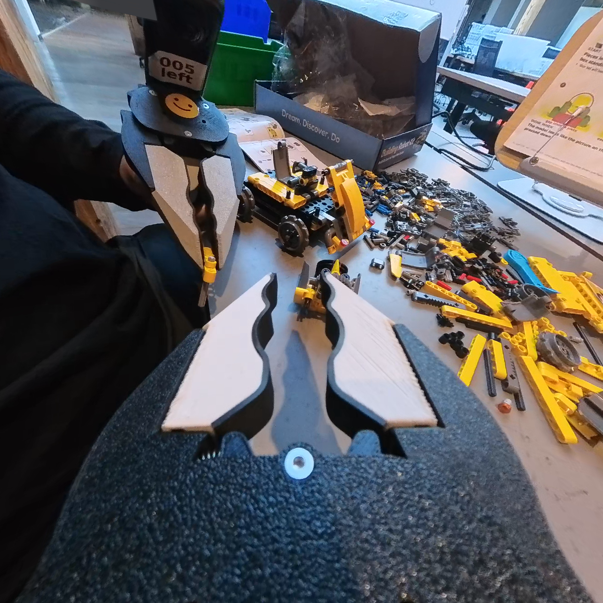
### What is the distance between the camera and the dark open box at <357, 134>, in cm? A rough figure will do.
About 44 centimeters.

### Which has the lower depth value, the point at <398, 192> or the point at <545, 408>?
The point at <545, 408> is closer.

### Depth estimate for the beam at <209, 269>, please. (in cm) A rough figure will do.
Depth: 17 centimeters.

### For the point at <309, 300> and the green bin at <241, 71>, whose distance to the camera is larger?
Probably the green bin at <241, 71>.

### delta depth the point at <386, 232> vs the point at <106, 252>, in cm? A rough figure will do.
Approximately 10 centimeters.

### how far away is the point at <93, 141> from the camera in this shot
(in cm) A rough figure will do.
About 26 centimeters from the camera.

### Can you tell how far the point at <84, 178> is from the camera, in cm? A rough figure will do.
Estimated at 27 centimeters.

